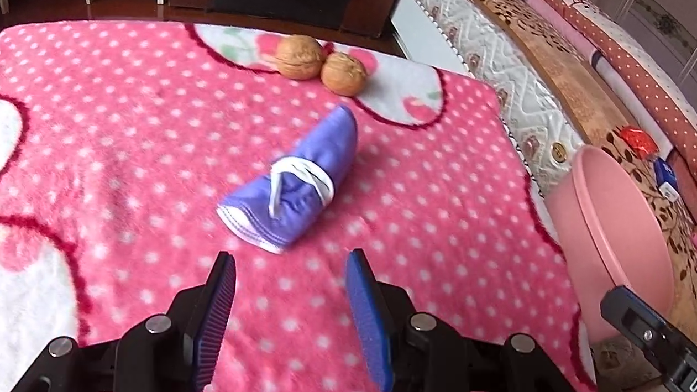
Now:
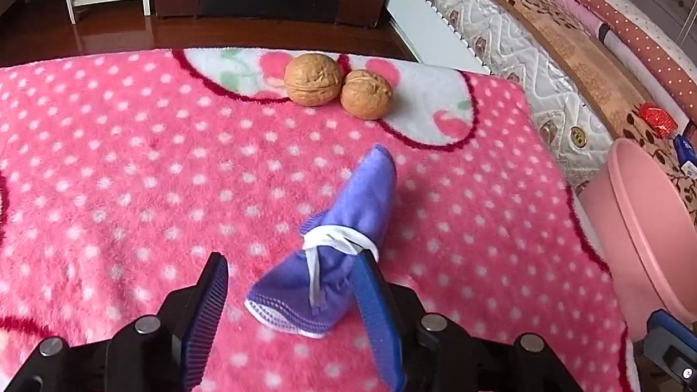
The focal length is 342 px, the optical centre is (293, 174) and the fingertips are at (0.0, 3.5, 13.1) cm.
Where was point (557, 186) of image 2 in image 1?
[515, 173]
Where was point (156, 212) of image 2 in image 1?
[155, 143]
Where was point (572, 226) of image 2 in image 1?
[527, 209]
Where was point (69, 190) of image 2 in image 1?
[84, 121]
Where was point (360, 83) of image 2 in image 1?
[338, 62]
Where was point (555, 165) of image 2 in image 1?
[518, 158]
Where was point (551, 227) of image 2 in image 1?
[505, 206]
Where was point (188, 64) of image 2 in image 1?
[196, 35]
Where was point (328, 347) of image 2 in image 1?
[284, 264]
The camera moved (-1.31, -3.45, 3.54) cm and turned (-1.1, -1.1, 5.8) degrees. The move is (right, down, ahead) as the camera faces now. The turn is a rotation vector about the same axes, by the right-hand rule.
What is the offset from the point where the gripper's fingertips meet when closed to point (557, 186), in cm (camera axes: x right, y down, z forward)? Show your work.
Same point in image 1: (515, 173)
Lens distortion: too large to triangulate
Depth ≈ 21.2 cm
Right of the camera ≈ 21.0 cm
Down from the camera ≈ 0.9 cm
From the fingertips = (right, down, depth) - fingertips = (21.0, 0.9, 21.2) - (0.0, 3.5, 13.1) = (21.0, -2.6, 8.1) cm
Is that point where the fingertips would close? no
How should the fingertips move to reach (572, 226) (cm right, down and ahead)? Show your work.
Same point in image 1: (527, 209)
Lens distortion: too large to triangulate
Depth ≈ 19.1 cm
Right of the camera ≈ 21.1 cm
Down from the camera ≈ 3.9 cm
From the fingertips = (right, down, depth) - fingertips = (21.1, 3.9, 19.1) - (0.0, 3.5, 13.1) = (21.1, 0.4, 6.0) cm
Is that point where the fingertips would close? no
